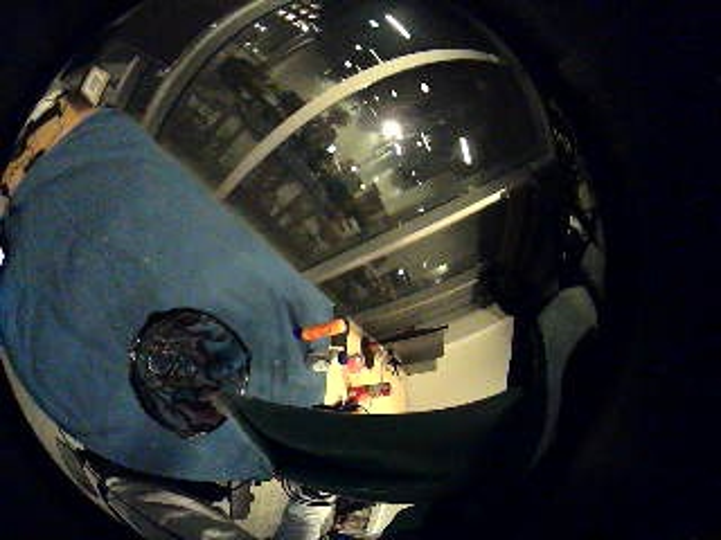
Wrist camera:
Seen from the camera, the spot at pixel 154,284 lies at a depth of 29.2 cm.
The distance from the camera to the spot at pixel 354,365 comes out to 84.2 cm.
The spot at pixel 354,365 and the spot at pixel 154,284 are 91.2 cm apart.
